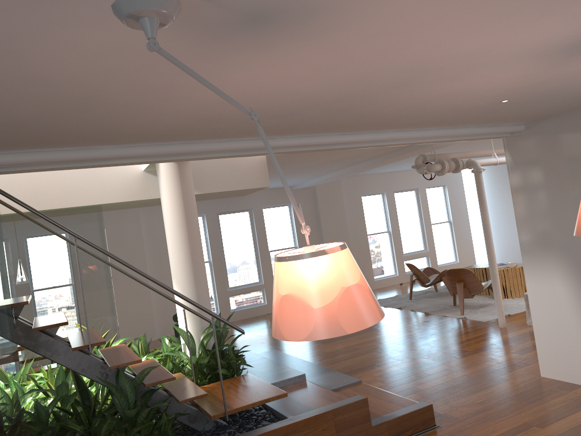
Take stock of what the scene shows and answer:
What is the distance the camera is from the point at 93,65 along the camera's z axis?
1702 mm

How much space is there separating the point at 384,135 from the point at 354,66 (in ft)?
5.75

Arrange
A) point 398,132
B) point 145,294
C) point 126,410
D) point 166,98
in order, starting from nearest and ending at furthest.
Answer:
point 166,98, point 126,410, point 398,132, point 145,294

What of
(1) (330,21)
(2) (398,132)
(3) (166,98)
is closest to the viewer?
(1) (330,21)

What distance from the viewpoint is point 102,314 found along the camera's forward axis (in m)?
5.25

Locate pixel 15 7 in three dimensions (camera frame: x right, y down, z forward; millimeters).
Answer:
(-688, -526, 1260)

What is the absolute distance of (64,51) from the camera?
1.56 metres

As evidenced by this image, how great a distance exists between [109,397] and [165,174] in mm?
1998

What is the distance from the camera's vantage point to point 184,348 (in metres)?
4.75

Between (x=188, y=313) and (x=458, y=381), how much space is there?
2.70m

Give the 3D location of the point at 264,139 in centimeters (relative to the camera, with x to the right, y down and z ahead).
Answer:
(-7, -22, 145)

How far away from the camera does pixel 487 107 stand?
351cm

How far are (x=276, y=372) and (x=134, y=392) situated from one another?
1916mm

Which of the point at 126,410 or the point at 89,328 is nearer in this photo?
the point at 126,410

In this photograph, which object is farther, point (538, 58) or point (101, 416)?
point (101, 416)

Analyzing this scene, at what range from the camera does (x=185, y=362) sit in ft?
14.9

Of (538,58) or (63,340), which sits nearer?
(538,58)

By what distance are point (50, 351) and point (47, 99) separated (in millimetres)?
1940

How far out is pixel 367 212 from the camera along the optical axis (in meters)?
12.5

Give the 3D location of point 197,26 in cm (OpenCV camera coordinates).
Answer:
(-28, -58, 153)

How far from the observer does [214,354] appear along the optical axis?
15.1 ft

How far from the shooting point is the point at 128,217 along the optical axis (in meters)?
9.77

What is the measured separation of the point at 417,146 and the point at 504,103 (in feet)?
13.5
